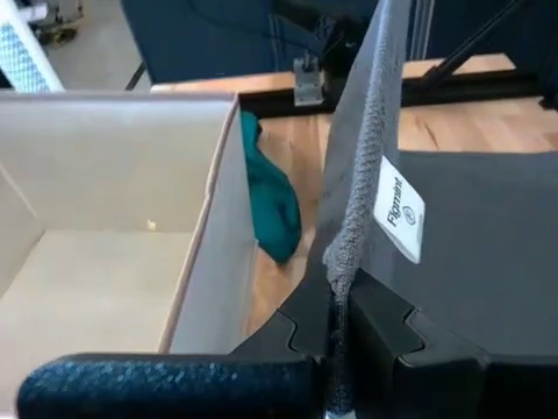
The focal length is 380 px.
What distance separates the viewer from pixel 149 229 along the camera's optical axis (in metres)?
0.501

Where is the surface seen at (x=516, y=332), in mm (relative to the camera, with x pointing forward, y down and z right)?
(360, 123, 239)

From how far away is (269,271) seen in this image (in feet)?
1.492

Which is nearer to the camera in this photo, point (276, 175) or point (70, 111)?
point (70, 111)

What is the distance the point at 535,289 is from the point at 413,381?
1.415 ft

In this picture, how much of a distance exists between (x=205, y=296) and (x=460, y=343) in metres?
0.209

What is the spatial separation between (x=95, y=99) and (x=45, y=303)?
0.781 feet

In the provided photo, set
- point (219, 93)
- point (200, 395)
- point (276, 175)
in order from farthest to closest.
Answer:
point (276, 175), point (219, 93), point (200, 395)

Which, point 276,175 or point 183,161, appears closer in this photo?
point 183,161

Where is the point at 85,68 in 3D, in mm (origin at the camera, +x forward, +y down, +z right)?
(3132, -1142, -1560)

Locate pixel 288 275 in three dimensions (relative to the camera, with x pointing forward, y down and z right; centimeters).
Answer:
(44.8, 7.8, 1.2)

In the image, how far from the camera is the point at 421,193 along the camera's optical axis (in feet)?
1.688

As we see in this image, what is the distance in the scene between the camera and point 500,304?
383 mm

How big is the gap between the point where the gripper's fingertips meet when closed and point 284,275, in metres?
0.346

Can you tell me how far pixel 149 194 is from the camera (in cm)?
45.5

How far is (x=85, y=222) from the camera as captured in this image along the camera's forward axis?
19.83 inches

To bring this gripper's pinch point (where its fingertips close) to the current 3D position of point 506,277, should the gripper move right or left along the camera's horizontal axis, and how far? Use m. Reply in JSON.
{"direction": "right", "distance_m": 0.238}

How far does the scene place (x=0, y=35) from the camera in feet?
4.752

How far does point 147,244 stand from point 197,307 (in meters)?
0.283

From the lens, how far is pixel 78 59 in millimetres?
3268

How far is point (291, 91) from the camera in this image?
0.729 meters

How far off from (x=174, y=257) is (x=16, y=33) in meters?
1.477

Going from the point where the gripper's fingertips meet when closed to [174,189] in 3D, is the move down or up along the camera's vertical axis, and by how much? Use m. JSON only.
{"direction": "up", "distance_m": 0.044}

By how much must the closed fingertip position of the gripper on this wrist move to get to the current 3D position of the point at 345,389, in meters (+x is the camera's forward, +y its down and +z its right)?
(-0.025, 0.020, -0.002)

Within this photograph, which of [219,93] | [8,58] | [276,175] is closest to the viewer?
[219,93]

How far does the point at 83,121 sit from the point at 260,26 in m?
1.110
